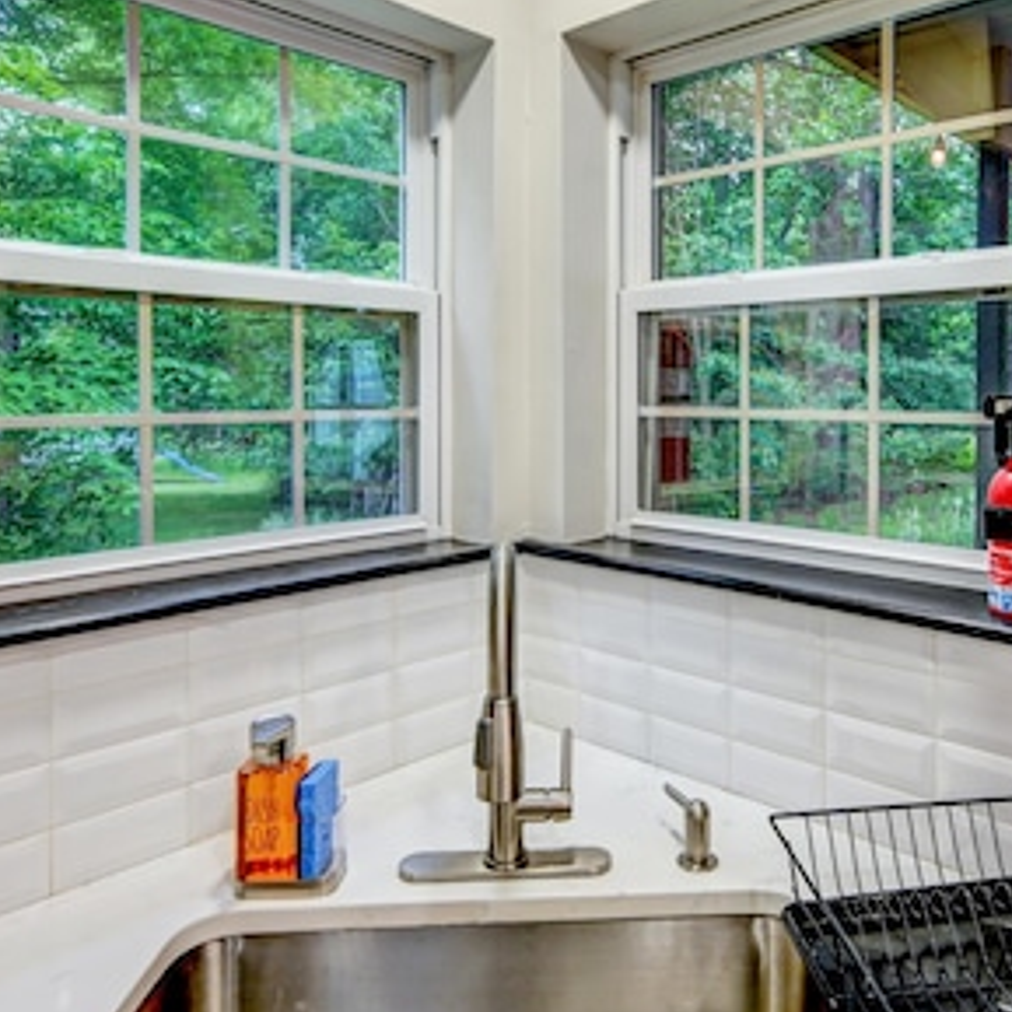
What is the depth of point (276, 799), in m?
1.157
